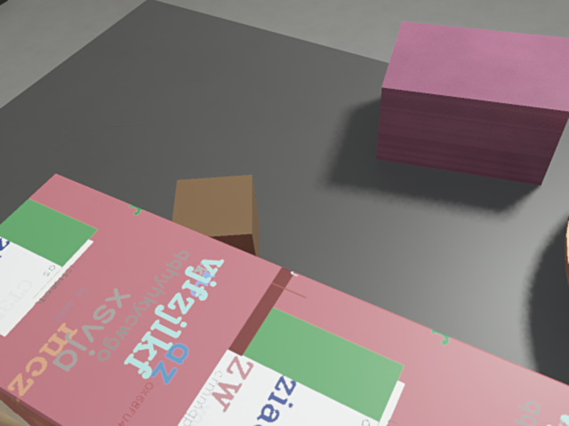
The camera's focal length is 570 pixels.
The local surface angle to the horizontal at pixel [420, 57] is 0 degrees.
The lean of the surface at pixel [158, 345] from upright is 90 degrees.
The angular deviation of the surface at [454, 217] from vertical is 90 degrees.
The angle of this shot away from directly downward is 41 degrees.
